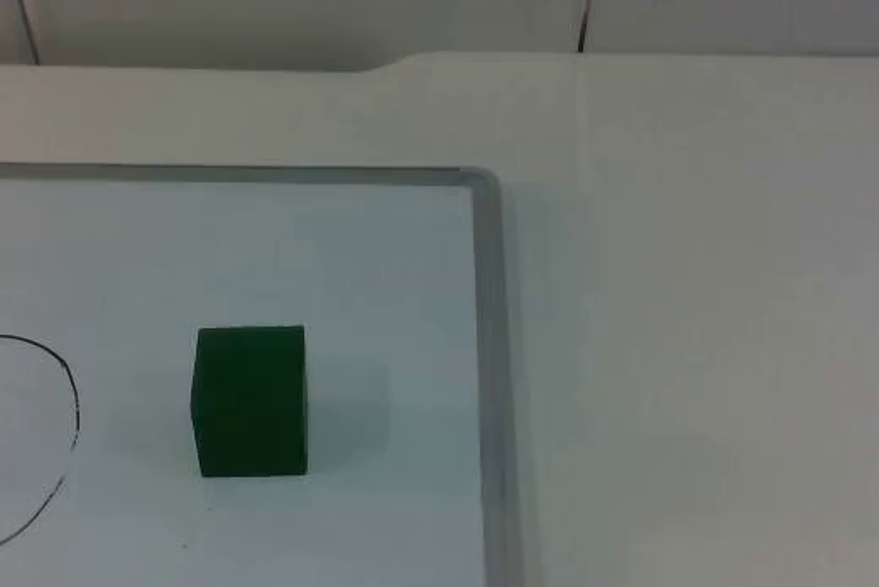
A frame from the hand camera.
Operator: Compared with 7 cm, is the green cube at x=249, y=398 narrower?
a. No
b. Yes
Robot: b
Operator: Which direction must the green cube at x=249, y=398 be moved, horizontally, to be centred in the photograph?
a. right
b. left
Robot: a
